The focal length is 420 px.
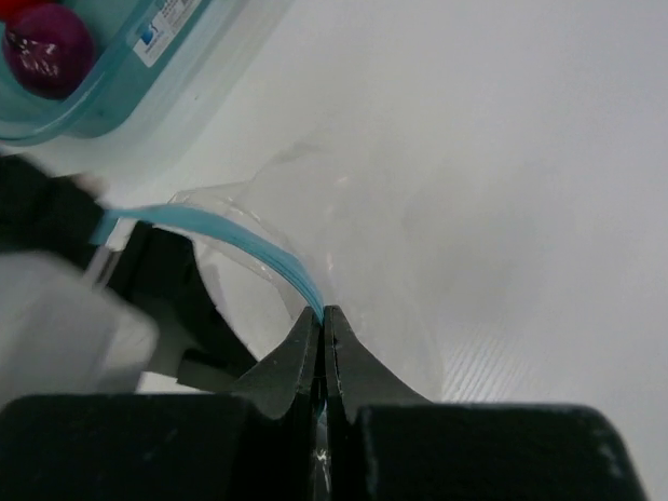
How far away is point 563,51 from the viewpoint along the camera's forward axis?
35.6 cm

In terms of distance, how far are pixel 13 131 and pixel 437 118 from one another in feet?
1.096

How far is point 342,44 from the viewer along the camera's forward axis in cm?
37.9

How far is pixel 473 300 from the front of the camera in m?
0.342

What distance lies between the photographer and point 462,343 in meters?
0.340

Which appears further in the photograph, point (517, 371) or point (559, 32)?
point (559, 32)

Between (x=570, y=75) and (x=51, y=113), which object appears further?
(x=570, y=75)

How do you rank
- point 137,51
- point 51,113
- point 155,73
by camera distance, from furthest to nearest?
point 155,73, point 137,51, point 51,113

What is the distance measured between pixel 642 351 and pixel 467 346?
0.133 m

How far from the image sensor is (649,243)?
13.05 inches

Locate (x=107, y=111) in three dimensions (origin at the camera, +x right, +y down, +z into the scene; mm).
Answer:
(-195, -119, 362)

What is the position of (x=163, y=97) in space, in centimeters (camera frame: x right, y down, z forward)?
(-15.9, -14.2, 39.4)

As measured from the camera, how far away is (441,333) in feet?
1.123

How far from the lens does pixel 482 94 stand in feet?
1.180

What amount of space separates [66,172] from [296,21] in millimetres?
258

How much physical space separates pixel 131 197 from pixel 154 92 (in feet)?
0.331

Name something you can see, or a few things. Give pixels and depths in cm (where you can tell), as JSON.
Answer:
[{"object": "light blue zip strip", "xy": [236, 233]}, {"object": "zip-top bag", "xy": [360, 204], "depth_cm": 35.8}]

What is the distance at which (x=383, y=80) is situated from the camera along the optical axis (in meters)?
0.371
